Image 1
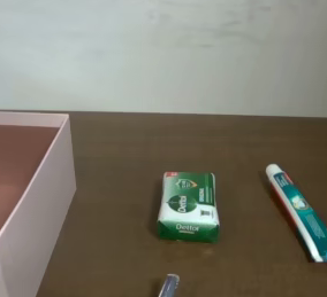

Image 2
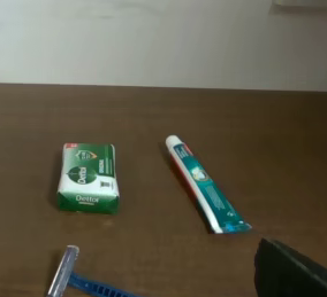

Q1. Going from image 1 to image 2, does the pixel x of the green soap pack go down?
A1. yes

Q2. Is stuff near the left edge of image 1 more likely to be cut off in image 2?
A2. yes

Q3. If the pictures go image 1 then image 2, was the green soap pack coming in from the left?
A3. no

